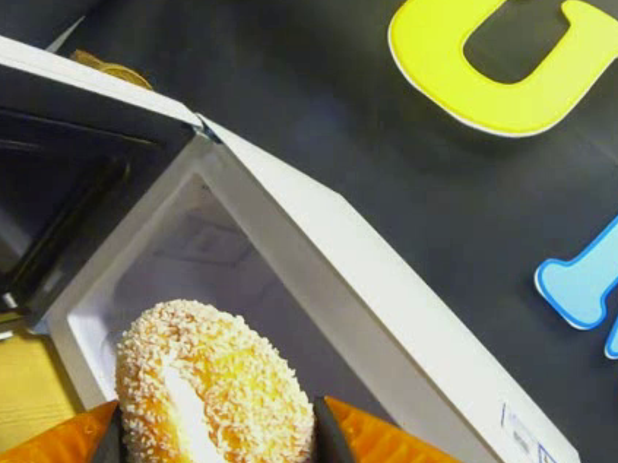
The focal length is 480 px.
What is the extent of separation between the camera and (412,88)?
2.041 ft

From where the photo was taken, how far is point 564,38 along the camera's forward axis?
1.773ft

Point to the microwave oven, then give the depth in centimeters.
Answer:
(333, 291), 21.7 centimeters

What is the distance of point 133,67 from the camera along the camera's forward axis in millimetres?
745

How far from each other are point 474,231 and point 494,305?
108mm

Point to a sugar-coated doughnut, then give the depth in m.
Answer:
(216, 428), 0.116 m

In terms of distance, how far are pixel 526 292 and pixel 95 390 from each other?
0.488m

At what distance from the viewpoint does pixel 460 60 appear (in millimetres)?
590

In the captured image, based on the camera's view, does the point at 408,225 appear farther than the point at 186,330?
Yes

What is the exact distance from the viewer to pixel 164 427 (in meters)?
0.113

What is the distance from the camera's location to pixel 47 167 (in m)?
0.212

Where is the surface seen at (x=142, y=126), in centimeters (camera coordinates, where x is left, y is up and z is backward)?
(9.0, 6.6, -23.8)

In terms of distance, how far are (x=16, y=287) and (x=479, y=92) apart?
586 millimetres

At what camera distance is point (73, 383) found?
0.305 m

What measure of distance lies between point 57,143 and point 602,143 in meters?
0.614

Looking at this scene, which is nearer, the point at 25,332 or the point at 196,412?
the point at 196,412

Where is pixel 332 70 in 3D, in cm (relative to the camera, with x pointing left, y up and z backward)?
(-4.3, 27.3, -66.7)

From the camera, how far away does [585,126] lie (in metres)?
0.533

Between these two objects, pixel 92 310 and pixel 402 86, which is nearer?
pixel 92 310
